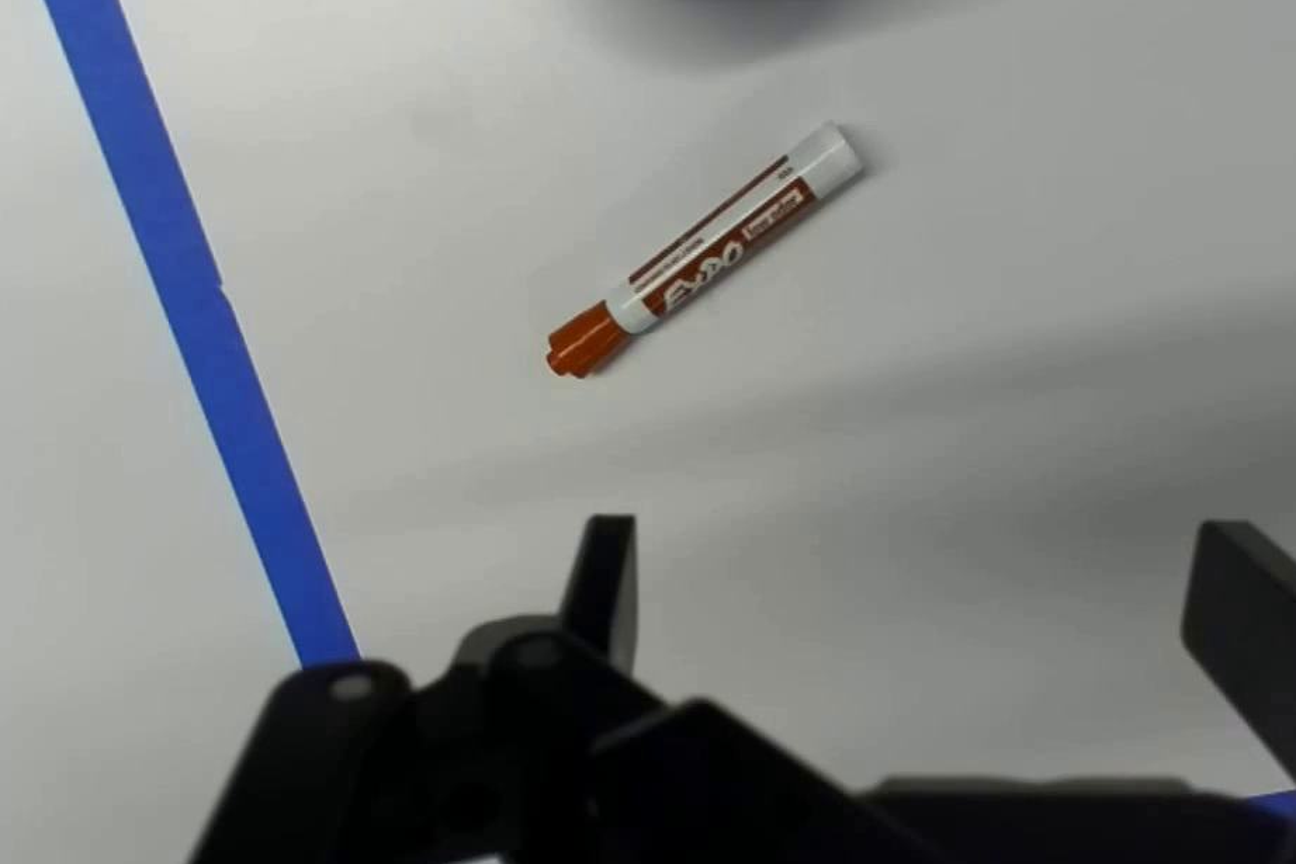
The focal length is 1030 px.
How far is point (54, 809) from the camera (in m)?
0.421
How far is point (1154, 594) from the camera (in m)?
0.374
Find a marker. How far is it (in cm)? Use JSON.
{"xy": [799, 183], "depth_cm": 32.0}
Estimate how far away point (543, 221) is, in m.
0.342
